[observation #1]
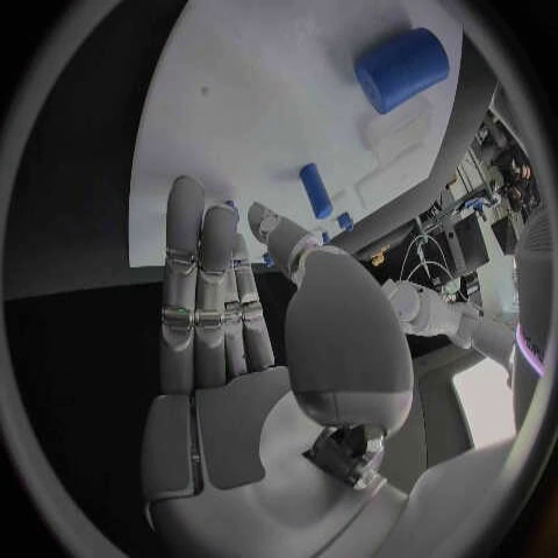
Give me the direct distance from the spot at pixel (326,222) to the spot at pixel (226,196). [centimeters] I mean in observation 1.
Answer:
18.9 centimetres
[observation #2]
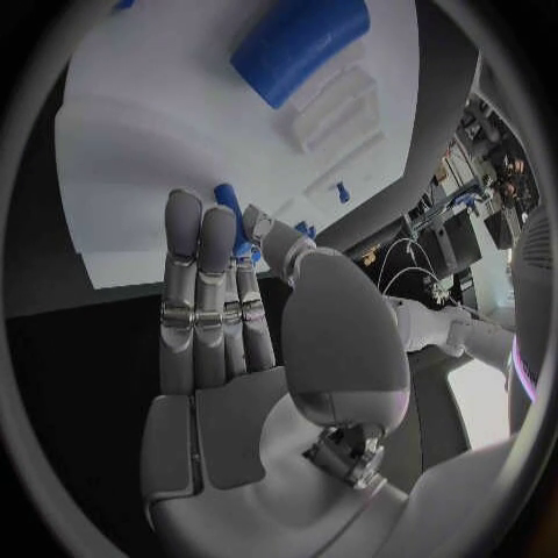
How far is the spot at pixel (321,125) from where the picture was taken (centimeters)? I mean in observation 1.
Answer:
9.8 centimetres
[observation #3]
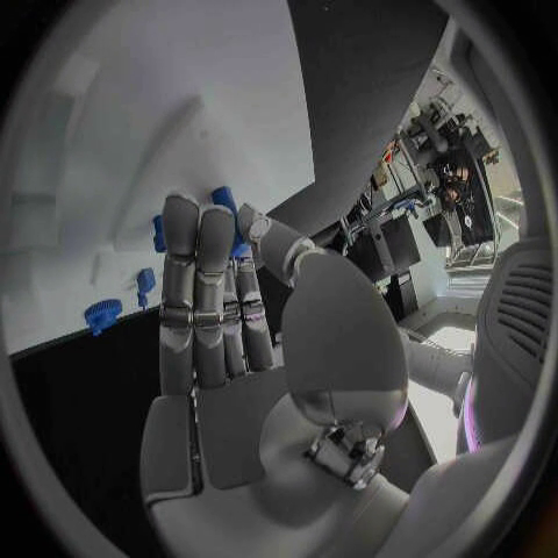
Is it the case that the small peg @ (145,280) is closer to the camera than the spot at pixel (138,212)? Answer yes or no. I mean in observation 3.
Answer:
no
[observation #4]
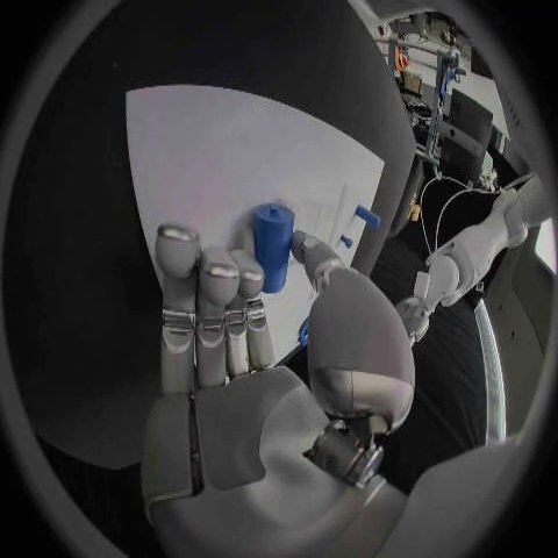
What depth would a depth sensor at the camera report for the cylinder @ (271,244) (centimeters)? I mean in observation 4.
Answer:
11.5 centimetres
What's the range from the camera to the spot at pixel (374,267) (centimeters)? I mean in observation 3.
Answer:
101.6 centimetres
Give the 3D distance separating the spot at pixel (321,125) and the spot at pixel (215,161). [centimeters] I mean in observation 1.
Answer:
8.6 centimetres
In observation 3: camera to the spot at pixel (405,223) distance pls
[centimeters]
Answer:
84.1 centimetres
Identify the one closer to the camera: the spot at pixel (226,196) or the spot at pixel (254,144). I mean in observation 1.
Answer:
the spot at pixel (254,144)
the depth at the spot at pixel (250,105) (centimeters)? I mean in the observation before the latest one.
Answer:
6.1 centimetres
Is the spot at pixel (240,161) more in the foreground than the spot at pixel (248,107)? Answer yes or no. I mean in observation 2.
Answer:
no
